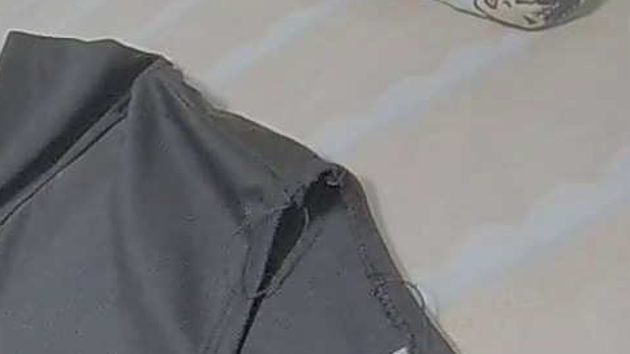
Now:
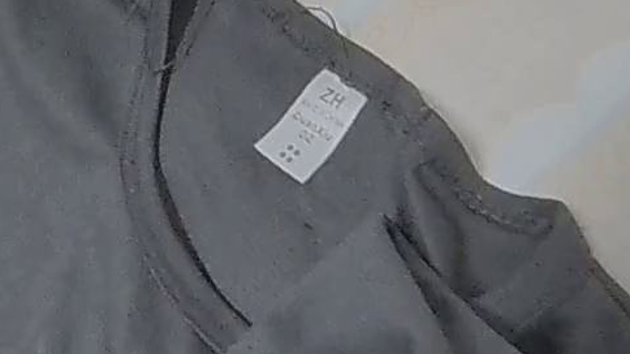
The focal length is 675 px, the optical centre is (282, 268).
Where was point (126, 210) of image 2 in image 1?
out of view
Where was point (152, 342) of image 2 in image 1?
out of view
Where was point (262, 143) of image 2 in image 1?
out of view
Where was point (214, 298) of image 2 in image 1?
out of view
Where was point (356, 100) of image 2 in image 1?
out of view
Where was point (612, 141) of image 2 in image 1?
out of view
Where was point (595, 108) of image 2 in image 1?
out of view
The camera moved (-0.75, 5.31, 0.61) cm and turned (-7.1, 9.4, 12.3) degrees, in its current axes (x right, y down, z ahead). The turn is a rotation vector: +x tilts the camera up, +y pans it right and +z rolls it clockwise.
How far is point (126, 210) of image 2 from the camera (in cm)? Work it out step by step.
Same point in image 1: out of view, so can't triangulate
Estimated depth ≈ 20.8 cm
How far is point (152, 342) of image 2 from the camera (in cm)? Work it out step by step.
Same point in image 1: out of view, so can't triangulate
Estimated depth ≈ 19.1 cm
